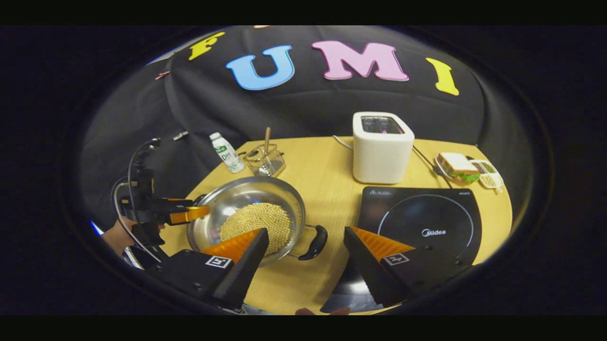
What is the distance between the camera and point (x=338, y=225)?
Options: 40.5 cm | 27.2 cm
27.2 cm
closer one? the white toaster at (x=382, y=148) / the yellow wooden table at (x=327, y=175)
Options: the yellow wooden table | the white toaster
the white toaster
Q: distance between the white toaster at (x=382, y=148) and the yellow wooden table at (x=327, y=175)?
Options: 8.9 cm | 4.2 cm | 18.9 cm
18.9 cm
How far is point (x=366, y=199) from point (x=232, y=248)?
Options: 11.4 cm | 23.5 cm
23.5 cm
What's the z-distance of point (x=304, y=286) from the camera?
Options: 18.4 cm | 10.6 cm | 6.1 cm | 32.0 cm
18.4 cm
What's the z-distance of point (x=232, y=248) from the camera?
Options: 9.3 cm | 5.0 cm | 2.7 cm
9.3 cm
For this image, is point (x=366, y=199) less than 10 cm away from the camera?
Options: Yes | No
No
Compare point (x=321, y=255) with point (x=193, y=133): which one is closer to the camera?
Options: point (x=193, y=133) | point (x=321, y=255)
point (x=321, y=255)
